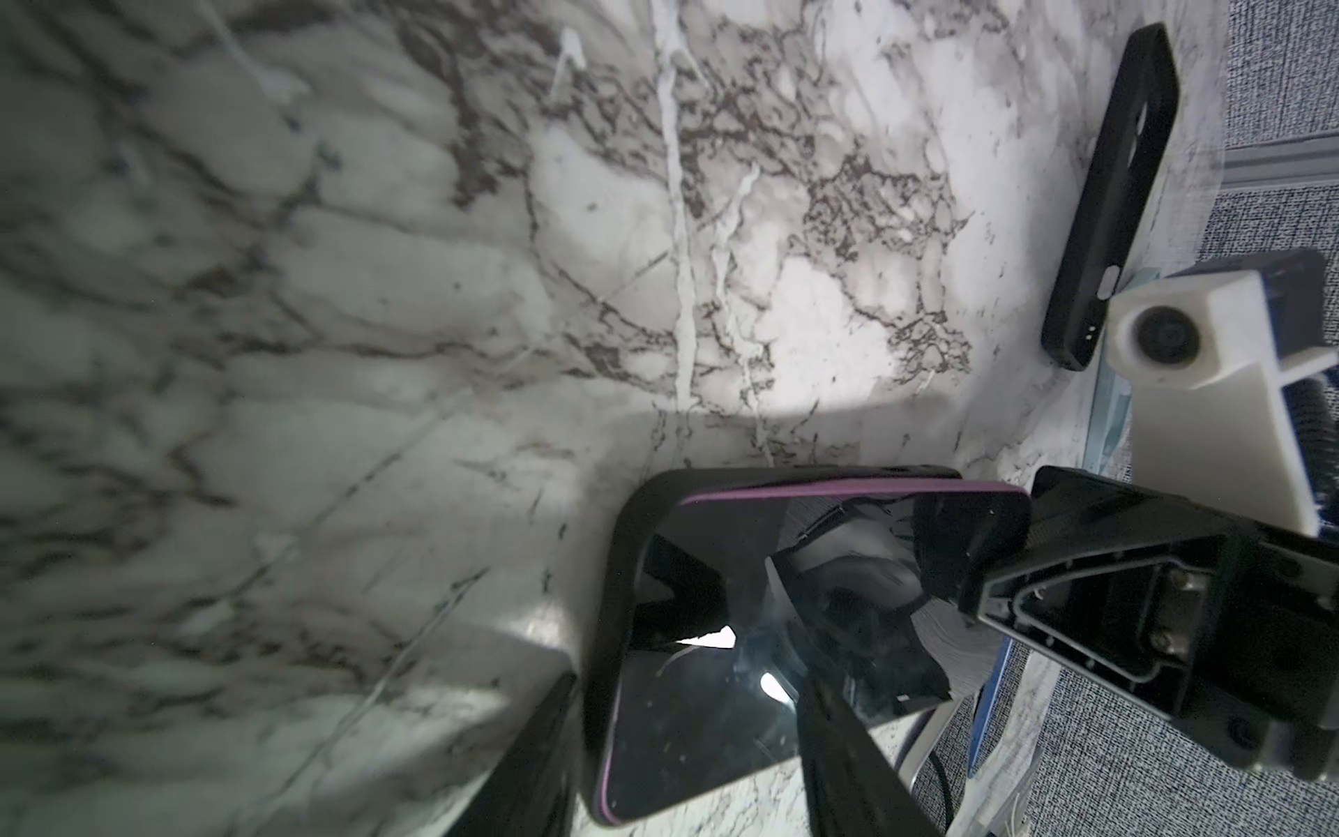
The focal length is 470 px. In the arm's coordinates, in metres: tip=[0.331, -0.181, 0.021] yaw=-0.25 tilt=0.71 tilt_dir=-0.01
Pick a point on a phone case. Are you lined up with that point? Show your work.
Phone case: pixel (616, 579)
Where the gripper would land if lowered straight down: (667, 683)
Gap right in the image: about -0.006 m
Gap up in the image: about 0.022 m
Image right, in the arm's axes = (cos(yaw), sin(yaw)) = (cos(-0.25), sin(-0.25)) = (0.969, -0.247)
Image up, in the arm's axes = (-sin(yaw), cos(yaw)) = (0.247, 0.969)
Move = gap right * image right + gap up * image up = -0.006 * (0.969, -0.247) + 0.022 * (0.247, 0.969) = (0.000, 0.023) m
Target = tip + move = (0.331, -0.181) + (0.000, 0.023) = (0.331, -0.158) m
Length of the move = sqrt(0.000^2 + 0.023^2) = 0.023 m
Lined up (within 0.02 m)? 0.023 >= 0.02, so no
